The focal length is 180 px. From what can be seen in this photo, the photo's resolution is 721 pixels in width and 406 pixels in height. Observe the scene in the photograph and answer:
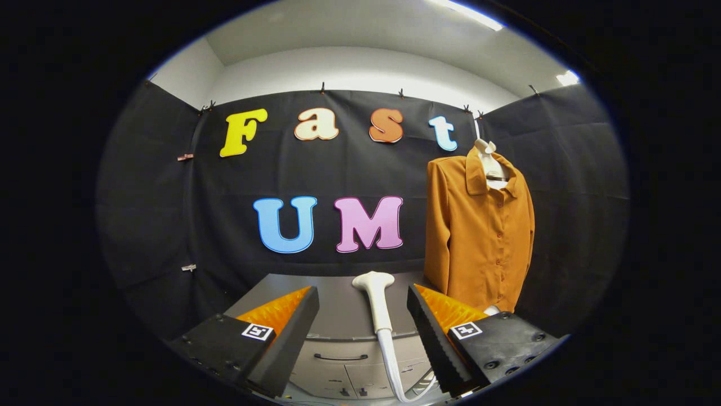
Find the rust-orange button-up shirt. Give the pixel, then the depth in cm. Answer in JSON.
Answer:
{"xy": [479, 237], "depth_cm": 44.7}

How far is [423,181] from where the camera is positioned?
40.80 inches

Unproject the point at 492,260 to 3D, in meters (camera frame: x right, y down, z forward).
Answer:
(0.389, 0.176, 0.447)

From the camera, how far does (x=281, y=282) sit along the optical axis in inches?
19.78

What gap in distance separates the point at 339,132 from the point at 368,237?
2.203 ft

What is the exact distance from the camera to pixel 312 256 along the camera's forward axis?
2.972 feet

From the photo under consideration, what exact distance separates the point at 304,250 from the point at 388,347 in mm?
754

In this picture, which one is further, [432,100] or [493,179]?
[432,100]

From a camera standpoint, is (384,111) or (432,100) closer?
(384,111)

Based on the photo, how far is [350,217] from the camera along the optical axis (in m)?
0.941

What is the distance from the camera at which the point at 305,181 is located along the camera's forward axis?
89.3cm

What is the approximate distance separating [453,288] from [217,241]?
113.1cm

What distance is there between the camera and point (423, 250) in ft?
3.342

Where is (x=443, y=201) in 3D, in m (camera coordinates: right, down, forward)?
(0.204, -0.027, 0.450)

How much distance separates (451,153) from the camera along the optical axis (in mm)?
1099

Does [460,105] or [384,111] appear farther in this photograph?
[460,105]

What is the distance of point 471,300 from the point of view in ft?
1.411
